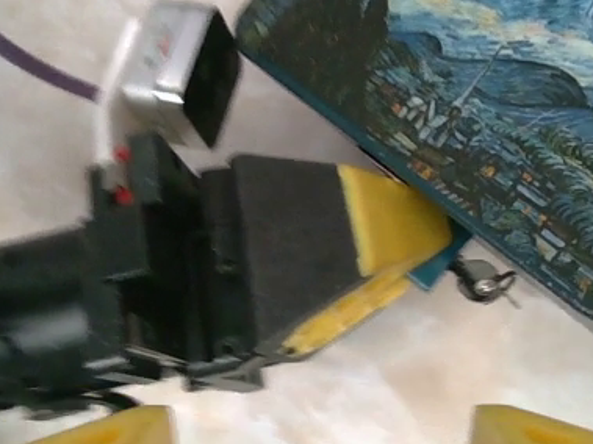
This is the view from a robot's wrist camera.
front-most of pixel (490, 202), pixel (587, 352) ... Pixel (490, 202)
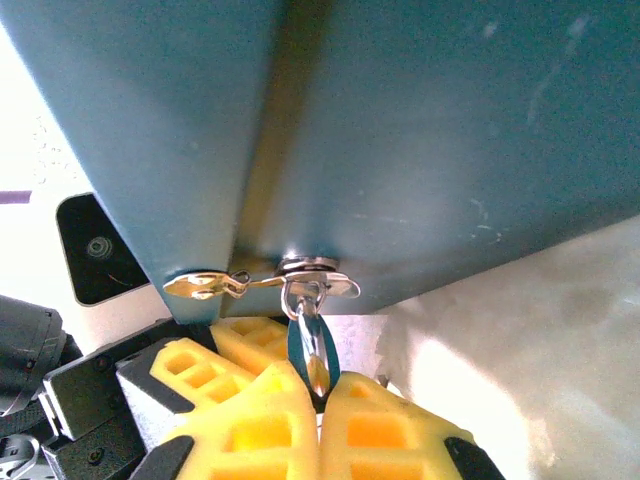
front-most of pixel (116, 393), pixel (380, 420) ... Pixel (380, 420)
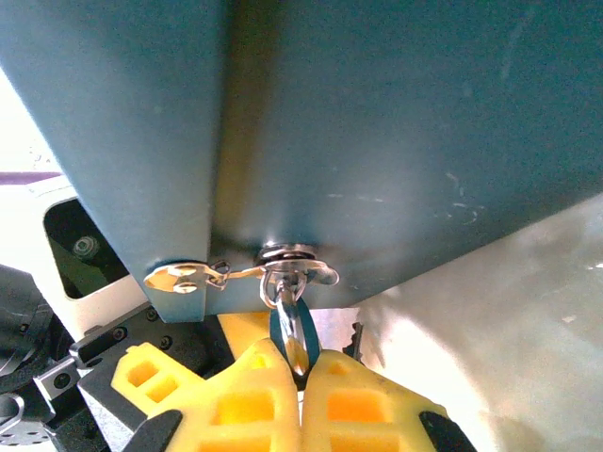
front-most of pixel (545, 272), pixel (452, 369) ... Pixel (545, 272)
